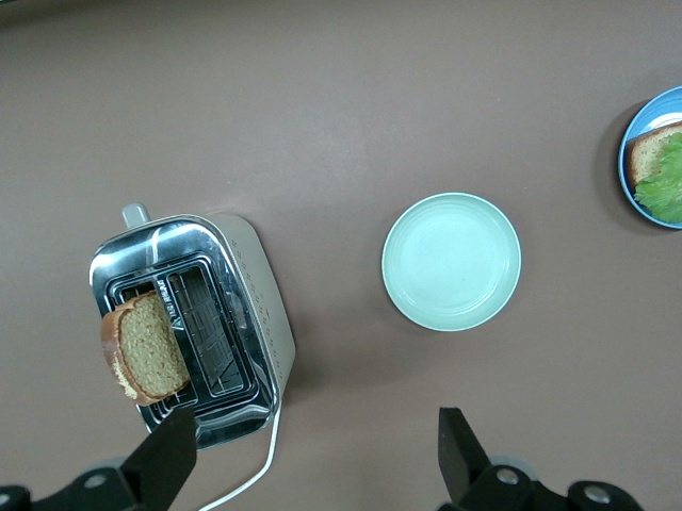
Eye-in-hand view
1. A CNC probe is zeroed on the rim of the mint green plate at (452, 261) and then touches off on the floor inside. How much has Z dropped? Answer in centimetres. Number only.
1.3
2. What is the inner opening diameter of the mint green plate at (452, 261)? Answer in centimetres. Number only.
18.5
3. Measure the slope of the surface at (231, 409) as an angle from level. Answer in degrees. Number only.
5
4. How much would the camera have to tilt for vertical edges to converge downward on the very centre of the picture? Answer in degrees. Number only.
6
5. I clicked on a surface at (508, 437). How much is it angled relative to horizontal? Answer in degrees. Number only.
0
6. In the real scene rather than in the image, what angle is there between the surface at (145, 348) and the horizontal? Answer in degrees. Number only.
79
